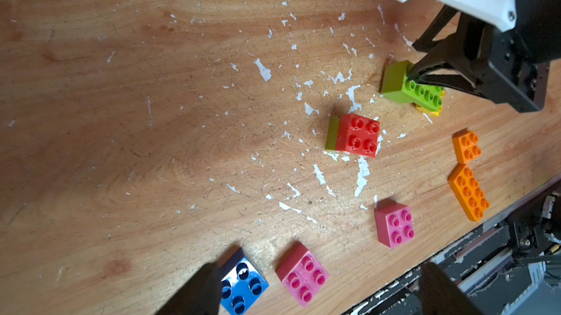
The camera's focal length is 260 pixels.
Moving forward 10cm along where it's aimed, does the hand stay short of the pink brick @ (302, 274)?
No.
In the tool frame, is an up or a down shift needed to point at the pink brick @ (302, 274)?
Down.
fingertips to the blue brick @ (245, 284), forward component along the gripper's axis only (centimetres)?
About 6.5cm.
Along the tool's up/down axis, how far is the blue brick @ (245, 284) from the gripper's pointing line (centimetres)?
10.3cm down.
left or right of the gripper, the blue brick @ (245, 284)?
Left.
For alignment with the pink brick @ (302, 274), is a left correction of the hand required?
Yes.
